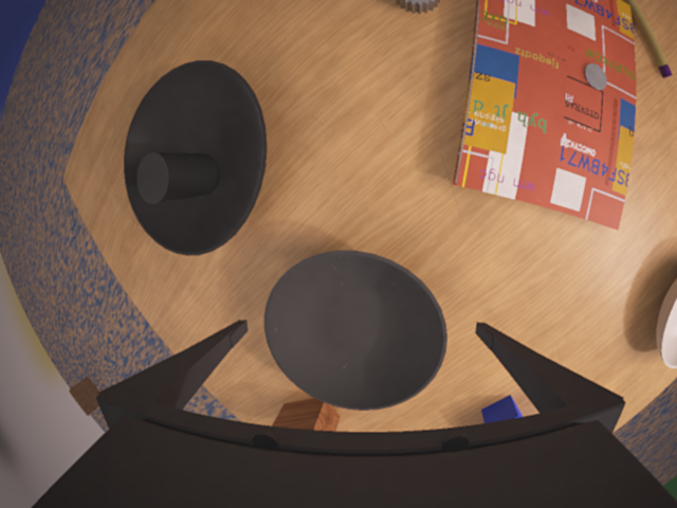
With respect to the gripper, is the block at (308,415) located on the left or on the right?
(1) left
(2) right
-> 1
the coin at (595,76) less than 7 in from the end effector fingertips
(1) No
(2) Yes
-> 1
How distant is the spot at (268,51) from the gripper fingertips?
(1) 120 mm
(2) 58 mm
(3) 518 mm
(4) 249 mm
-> 4
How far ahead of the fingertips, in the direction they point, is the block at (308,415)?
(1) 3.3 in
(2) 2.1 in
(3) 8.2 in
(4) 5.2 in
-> 4
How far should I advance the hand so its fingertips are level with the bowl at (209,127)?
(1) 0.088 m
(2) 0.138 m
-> 2
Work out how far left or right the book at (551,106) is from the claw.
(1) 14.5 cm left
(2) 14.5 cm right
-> 2
